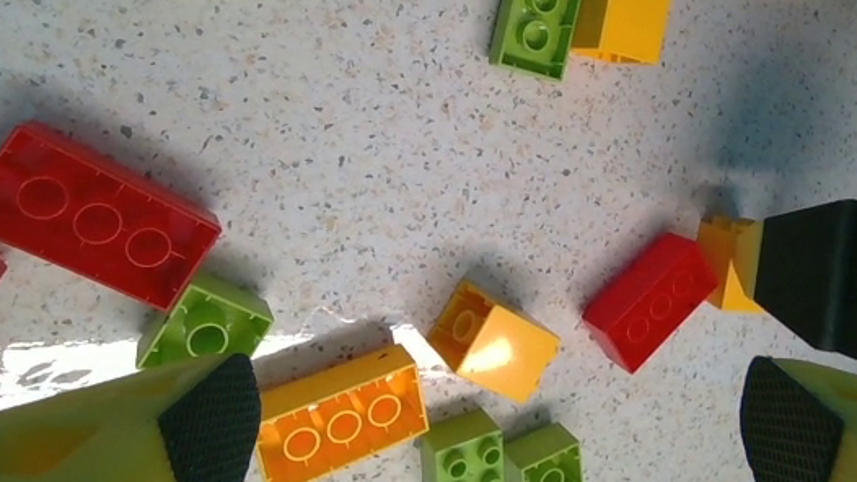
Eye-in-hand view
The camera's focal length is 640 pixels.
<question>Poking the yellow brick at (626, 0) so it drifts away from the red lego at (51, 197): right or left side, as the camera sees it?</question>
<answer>Left.</answer>
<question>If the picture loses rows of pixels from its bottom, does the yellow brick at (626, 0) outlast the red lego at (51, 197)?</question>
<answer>Yes.</answer>
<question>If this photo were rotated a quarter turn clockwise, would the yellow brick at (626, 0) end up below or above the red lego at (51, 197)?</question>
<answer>Below.</answer>
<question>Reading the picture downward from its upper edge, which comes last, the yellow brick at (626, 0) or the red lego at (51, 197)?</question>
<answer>The red lego.</answer>
